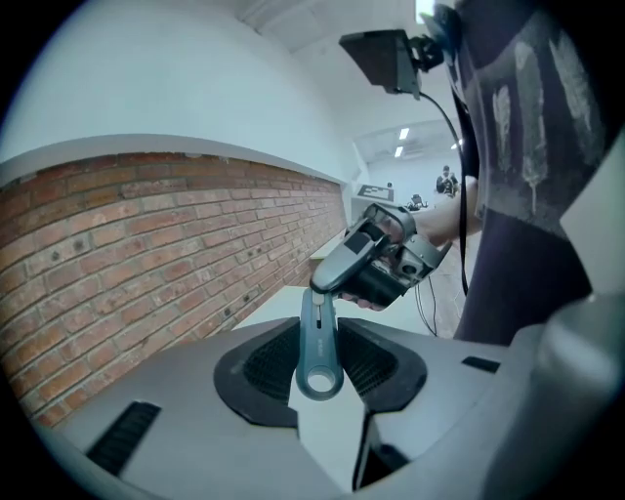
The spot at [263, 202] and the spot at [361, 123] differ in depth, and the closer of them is the spot at [263, 202].
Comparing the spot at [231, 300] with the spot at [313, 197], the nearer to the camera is the spot at [231, 300].
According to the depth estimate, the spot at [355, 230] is 15.9 centimetres from the camera.
